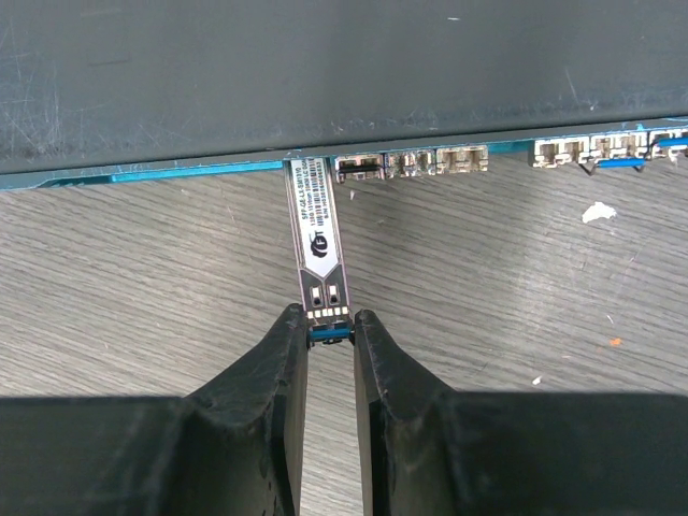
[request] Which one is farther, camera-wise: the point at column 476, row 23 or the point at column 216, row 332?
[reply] The point at column 216, row 332.
